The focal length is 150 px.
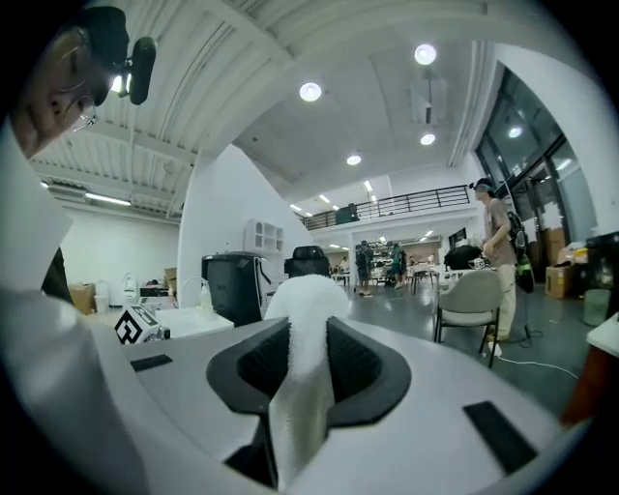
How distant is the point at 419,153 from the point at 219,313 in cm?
799.5

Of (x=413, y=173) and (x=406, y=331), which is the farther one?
(x=413, y=173)

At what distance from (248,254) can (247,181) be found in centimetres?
235.0

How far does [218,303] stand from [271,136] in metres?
6.065

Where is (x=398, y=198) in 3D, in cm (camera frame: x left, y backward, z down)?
(-379.3, -564.8, -205.3)

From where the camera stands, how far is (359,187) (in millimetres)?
6840

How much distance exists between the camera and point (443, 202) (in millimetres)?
4548

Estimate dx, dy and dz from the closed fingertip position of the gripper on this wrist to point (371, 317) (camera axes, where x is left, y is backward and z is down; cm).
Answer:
(-102.0, -211.2, 116.6)

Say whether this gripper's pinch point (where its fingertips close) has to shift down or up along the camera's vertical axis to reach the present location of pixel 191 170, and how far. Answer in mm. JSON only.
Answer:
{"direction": "up", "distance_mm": 1236}

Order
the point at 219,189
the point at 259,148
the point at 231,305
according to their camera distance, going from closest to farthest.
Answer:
the point at 231,305
the point at 219,189
the point at 259,148

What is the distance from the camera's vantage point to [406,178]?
5551 mm

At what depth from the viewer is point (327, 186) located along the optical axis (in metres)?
7.129

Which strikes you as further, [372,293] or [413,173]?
[413,173]

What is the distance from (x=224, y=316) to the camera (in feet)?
3.966

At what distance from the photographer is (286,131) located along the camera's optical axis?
463.0cm

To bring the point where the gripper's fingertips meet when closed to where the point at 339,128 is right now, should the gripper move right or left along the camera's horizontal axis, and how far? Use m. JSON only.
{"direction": "right", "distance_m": 1.042}

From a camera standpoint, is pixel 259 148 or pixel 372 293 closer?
pixel 372 293

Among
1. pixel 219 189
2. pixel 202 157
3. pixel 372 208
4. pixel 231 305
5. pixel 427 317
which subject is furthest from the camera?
pixel 372 208

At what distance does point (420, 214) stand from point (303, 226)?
4.654 m

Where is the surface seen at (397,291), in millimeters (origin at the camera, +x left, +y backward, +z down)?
(-2647, -4054, 1430)

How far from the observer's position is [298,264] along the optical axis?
1.810m

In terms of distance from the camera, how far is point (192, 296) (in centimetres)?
128.7

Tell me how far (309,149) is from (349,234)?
4138mm

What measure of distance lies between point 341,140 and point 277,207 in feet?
13.048

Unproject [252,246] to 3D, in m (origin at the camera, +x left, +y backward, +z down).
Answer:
(1.179, -2.789, 0.008)

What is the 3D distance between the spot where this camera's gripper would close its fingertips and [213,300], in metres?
1.632

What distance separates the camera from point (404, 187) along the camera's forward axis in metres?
5.601
